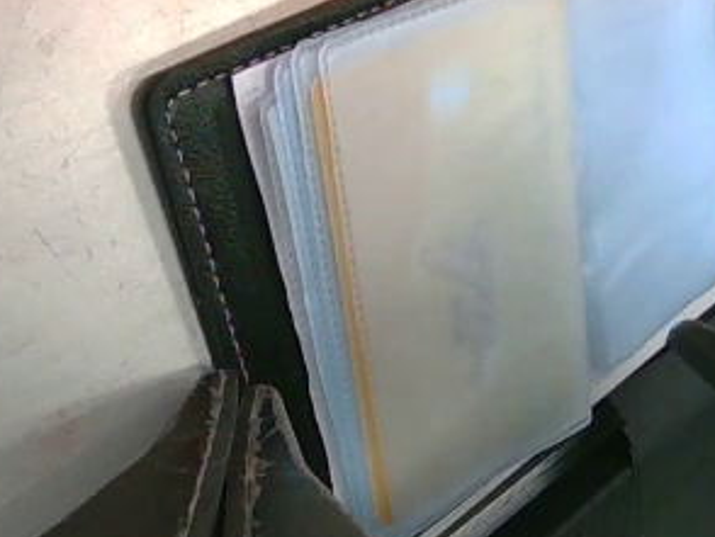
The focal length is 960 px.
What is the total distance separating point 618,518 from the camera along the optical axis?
0.840 feet

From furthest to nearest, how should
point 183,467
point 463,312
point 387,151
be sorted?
point 463,312 → point 387,151 → point 183,467

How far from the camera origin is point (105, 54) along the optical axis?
0.125 metres

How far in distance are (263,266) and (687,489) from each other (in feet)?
0.610

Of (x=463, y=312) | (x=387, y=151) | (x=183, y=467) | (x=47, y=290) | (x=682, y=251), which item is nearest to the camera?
(x=183, y=467)

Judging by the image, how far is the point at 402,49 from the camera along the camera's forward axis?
0.486ft

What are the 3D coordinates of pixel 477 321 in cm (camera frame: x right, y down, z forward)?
(2.1, 1.0, 17.5)

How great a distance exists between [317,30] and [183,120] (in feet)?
0.085

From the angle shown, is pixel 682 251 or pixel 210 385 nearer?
pixel 210 385

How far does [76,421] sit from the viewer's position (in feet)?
0.432

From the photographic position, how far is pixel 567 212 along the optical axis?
186mm

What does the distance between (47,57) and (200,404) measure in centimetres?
5.0

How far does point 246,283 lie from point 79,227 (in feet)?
0.089

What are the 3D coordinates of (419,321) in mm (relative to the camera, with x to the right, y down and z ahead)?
(10, 9, 164)

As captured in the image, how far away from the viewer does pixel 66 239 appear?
0.411ft

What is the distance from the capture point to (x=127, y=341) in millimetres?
135

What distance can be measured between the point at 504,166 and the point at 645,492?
0.432ft

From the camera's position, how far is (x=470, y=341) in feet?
0.574

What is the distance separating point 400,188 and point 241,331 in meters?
0.035

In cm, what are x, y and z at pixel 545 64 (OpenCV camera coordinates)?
(3.3, -3.6, 17.2)

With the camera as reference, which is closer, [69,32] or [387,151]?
[69,32]

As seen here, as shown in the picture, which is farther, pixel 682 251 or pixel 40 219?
pixel 682 251

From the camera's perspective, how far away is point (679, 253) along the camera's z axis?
22.6 cm
